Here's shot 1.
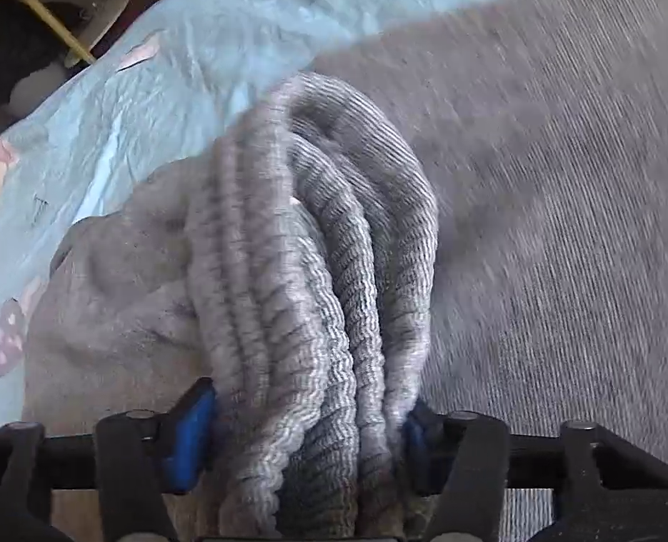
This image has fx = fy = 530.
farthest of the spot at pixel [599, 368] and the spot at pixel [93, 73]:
The spot at pixel [93, 73].
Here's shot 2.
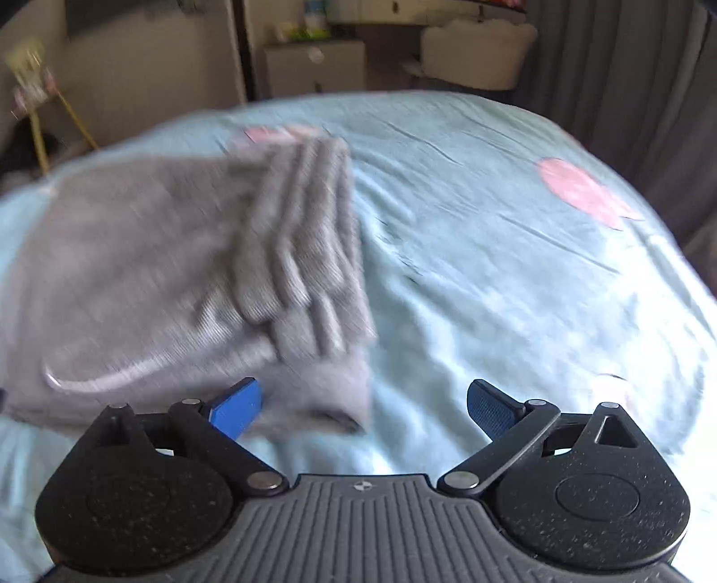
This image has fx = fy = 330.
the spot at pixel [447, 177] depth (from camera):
31.0 cm.
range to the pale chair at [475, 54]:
93.7 cm.
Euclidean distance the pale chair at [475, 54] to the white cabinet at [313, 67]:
63.7 cm.
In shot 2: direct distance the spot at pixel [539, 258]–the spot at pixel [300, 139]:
31.0 cm.
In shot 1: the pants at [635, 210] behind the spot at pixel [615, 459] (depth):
5.7 cm.
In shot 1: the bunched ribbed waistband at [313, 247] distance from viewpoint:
12.4 cm.
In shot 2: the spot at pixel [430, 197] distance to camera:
28.7 cm.
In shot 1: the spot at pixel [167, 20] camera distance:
47.3 cm.
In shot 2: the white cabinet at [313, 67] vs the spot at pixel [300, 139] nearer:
The spot at pixel [300, 139].
